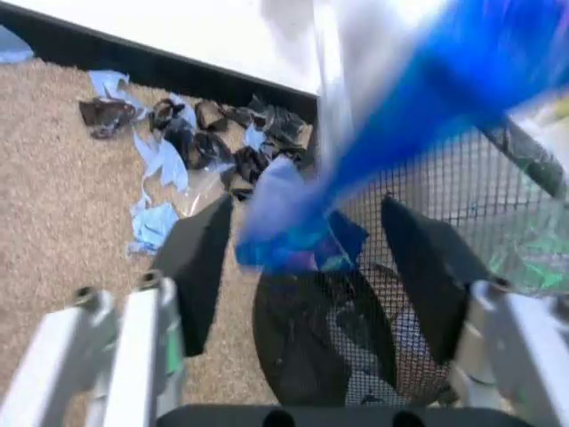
* **point x=193, y=367 range from camera:** 279 mm
* **point x=131, y=47 camera range:** 422 mm
* **how much farther point x=191, y=171 is than point x=84, y=224:** 94 mm
* **Euclidean point x=191, y=171–point x=128, y=172:** 78 mm
* **distance from camera to point x=232, y=156:** 452 mm
* **measured depth of point x=128, y=172:** 361 mm
* **estimated depth of point x=224, y=163:** 434 mm
